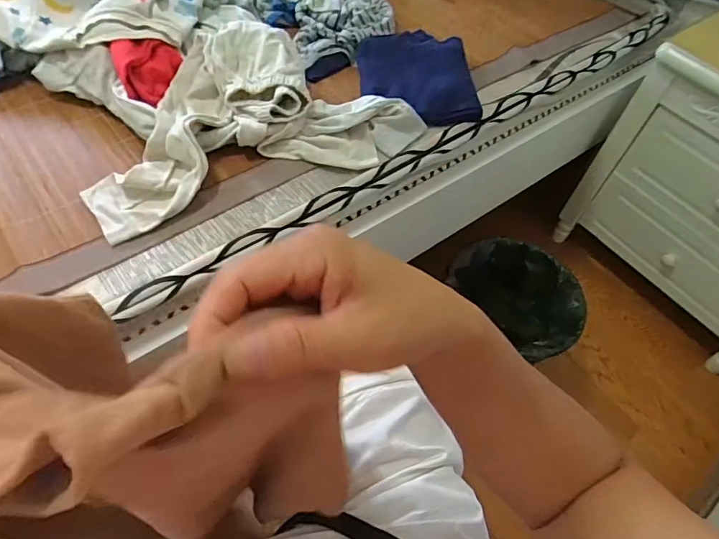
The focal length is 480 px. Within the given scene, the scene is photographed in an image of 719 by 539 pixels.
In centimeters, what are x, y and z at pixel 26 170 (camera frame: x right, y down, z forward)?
(-42.2, -12.5, 60.3)

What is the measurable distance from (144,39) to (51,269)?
0.35 m

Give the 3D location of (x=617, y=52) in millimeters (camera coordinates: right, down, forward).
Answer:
(446, -377, 824)

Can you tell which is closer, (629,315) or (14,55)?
(14,55)

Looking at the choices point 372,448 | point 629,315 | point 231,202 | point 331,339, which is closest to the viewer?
point 331,339

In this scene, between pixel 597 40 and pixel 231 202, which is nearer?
pixel 231 202

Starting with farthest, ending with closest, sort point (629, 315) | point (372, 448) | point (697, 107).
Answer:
point (629, 315)
point (697, 107)
point (372, 448)

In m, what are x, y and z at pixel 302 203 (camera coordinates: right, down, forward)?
(-0.072, -0.083, 0.599)

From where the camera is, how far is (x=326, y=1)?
77.9 centimetres

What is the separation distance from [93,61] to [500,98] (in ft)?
1.90

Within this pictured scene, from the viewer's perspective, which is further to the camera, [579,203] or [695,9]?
[579,203]

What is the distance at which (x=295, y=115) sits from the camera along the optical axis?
633mm

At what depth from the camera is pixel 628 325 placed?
1073 mm

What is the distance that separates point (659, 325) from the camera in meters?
1.02

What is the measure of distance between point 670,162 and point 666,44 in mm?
237

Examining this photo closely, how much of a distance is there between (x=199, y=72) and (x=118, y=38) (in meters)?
0.11

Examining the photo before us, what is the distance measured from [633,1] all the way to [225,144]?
0.86 metres

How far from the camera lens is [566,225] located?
3.733ft

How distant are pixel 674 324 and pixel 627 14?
0.63 m

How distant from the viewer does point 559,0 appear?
0.97 meters

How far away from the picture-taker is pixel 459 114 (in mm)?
686

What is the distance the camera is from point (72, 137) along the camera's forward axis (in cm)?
64.6

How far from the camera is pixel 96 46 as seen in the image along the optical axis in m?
0.63
